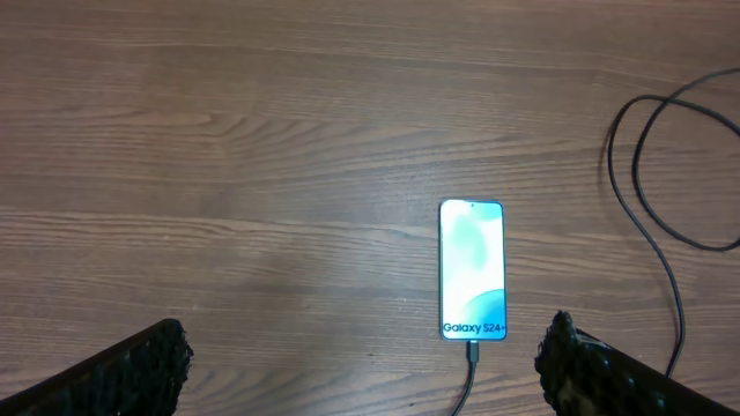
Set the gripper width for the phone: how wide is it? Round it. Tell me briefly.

The physical width of the phone comes out to 3 inches.

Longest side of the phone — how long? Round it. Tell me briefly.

In the real world, the longest dimension of the phone is about 6 inches.

